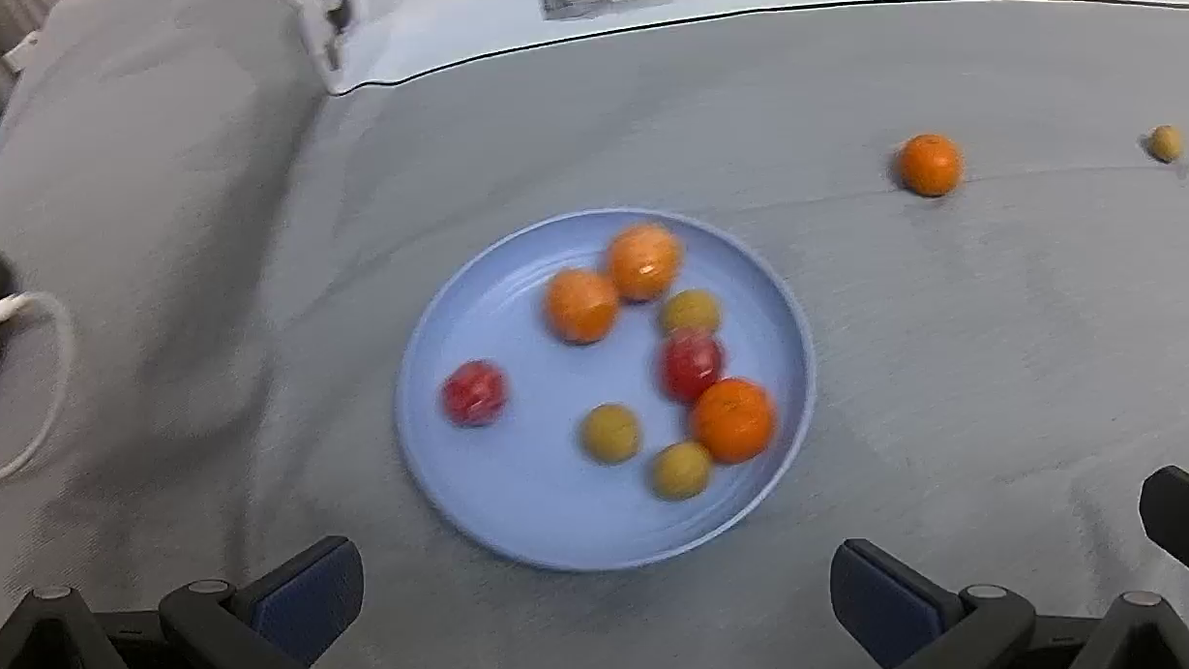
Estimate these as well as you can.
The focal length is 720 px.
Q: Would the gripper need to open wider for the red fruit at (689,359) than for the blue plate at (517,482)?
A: no
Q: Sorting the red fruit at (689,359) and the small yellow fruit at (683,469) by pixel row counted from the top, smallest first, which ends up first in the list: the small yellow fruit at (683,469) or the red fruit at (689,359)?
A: the red fruit
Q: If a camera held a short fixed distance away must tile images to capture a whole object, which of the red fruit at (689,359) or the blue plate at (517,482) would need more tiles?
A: the blue plate
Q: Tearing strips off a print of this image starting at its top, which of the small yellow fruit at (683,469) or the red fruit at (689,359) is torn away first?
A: the red fruit
